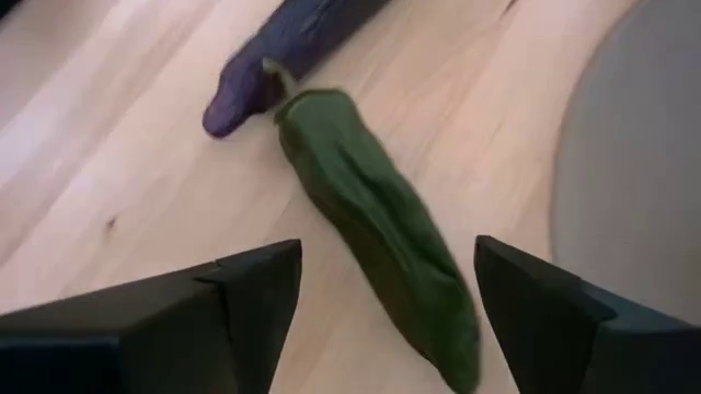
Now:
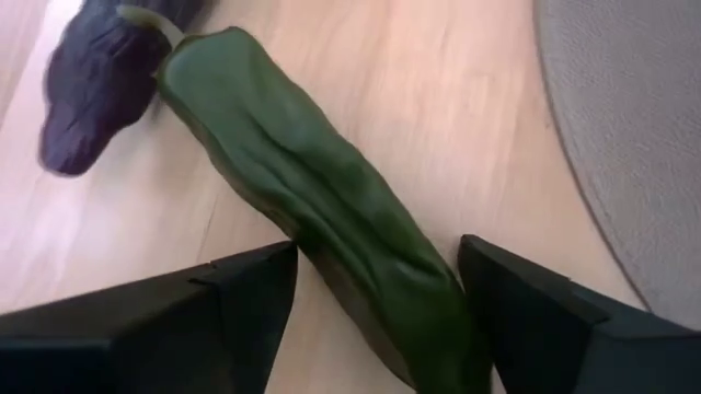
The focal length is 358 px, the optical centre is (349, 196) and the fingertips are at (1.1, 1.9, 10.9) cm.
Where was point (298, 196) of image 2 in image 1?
[369, 211]
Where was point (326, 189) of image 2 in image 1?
[390, 211]
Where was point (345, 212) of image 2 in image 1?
[397, 230]
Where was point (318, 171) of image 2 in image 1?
[389, 197]
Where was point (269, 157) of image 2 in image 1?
[353, 179]
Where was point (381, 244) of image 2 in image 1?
[421, 252]
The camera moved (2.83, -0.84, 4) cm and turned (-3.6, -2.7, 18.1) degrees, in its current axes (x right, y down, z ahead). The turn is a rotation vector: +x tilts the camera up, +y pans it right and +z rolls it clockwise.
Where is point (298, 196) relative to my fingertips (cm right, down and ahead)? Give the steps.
Match in image 1: (369, 211)
Lens distortion: small
Corrected for the turn = (369, 211) rotated by (3.6, 2.7, -18.1) degrees = (386, 179)
Shift in x = 386 - 298 = 88 px
Pixels from centre = 386 - 349 = 37 px
Depth = (focal length × move right - pixels from centre × move ahead) / shift = (358 × 2.83 - 37 × 4) / 88 = (1013.14 - 148) / 88 = 865.14 / 88 = 9.8 cm
Right of the camera = (x - centre x) × depth / focal length = (298 - 349) × 9.8 / 358 = -1.4 cm
Down from the camera = (y - centre y) × depth / focal length = (196 - 196) × 9.8 / 358 = 0.0 cm
Offset = (right, down, depth) - fingertips = (-1.4, 0.0, 9.8) - (1.1, 1.9, 10.9) = (-2.5, -1.9, -1.1) cm
Is that point where the fingertips would close? no
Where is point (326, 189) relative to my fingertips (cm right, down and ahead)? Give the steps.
Match in image 1: (390, 211)
Lens distortion: small
Corrected for the turn = (390, 211) rotated by (3.6, 2.7, -18.1) degrees = (406, 173)
Shift in x = 406 - 326 = 80 px
Pixels from centre = 406 - 349 = 57 px
Depth = (focal length × move right - pixels from centre × move ahead) / shift = (358 × 2.83 - 57 × 4) / 80 = (1013.14 - 228) / 80 = 785.14 / 80 = 9.8 cm
Right of the camera = (x - centre x) × depth / focal length = (326 - 349) × 9.8 / 358 = -0.6 cm
Down from the camera = (y - centre y) × depth / focal length = (189 - 196) × 9.8 / 358 = -0.2 cm
Offset = (right, down, depth) - fingertips = (-0.6, -0.2, 9.8) - (1.1, 1.9, 10.9) = (-1.7, -2.1, -1.1) cm
Is that point where the fingertips would close? no
